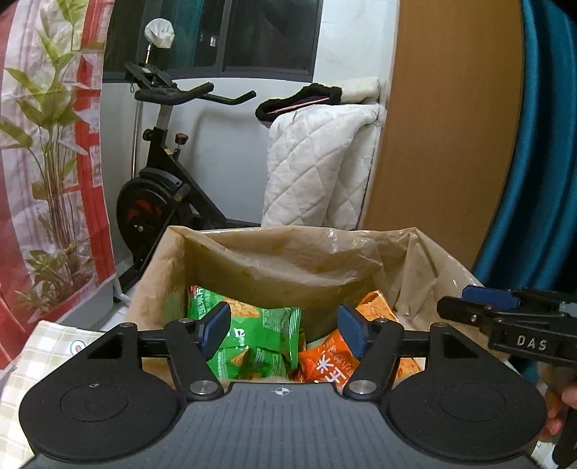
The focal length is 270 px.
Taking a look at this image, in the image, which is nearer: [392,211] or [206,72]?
[392,211]

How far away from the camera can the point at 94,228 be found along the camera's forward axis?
776 mm

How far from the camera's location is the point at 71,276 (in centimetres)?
69.7

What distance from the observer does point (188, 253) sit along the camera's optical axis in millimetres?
254

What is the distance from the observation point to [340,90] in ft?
2.203

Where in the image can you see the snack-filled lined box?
[289, 253]

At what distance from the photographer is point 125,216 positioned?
1.106 meters

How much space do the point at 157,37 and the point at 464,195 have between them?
5.001 feet

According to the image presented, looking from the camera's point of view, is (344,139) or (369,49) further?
(369,49)

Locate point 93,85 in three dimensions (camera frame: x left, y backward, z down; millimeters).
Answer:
(612, -579, -502)

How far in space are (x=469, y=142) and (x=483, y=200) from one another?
5.31 inches

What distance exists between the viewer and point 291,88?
0.986 m

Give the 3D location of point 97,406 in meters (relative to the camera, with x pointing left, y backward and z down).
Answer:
(0.045, -0.043, 0.039)

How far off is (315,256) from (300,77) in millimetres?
1022

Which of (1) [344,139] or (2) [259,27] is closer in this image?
(1) [344,139]

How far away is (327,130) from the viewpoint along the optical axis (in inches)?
25.20

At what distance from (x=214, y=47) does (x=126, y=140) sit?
67.2cm

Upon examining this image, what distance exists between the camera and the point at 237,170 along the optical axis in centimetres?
120.1
